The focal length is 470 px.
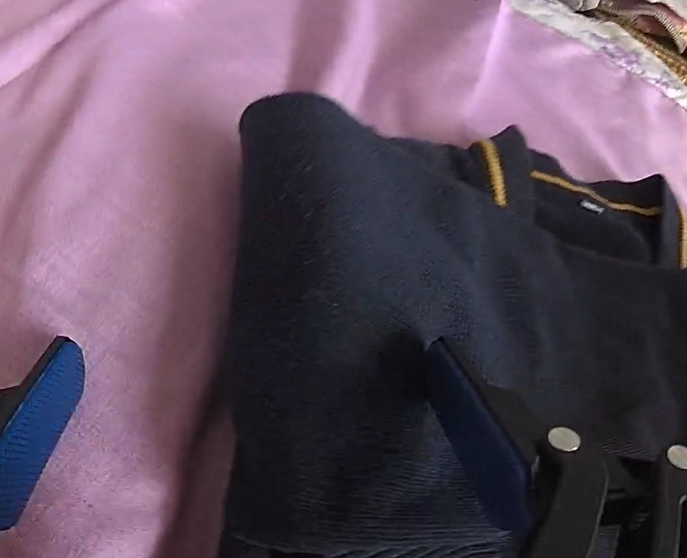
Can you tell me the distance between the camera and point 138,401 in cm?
11.2

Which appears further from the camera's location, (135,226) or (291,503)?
(135,226)

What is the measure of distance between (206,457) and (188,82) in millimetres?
161

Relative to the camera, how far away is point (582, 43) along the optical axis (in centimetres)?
31.2

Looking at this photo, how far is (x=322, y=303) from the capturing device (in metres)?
0.117

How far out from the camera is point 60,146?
0.142m

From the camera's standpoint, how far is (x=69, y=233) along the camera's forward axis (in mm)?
126

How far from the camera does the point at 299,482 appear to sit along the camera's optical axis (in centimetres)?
9.8

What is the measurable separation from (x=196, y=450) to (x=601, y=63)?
379mm

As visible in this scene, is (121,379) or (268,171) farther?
(268,171)

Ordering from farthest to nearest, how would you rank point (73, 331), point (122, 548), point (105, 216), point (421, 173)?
point (421, 173), point (105, 216), point (73, 331), point (122, 548)

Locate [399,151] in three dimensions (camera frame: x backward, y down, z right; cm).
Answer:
(-15.8, -4.4, 2.0)

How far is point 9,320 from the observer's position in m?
0.105

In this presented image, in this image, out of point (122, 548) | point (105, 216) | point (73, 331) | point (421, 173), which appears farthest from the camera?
point (421, 173)

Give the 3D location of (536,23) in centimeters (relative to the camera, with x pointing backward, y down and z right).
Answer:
(-30.8, -19.2, 16.3)

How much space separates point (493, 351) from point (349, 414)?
5.6cm

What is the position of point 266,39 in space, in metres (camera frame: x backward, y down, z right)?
(-0.228, -0.130, -0.038)

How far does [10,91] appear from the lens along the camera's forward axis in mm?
163

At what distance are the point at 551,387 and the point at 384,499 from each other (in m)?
0.080

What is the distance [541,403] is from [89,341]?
0.462ft

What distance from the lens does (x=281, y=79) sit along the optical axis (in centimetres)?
21.4

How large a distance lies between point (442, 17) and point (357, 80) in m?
0.113

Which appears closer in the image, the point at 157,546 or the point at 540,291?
the point at 157,546
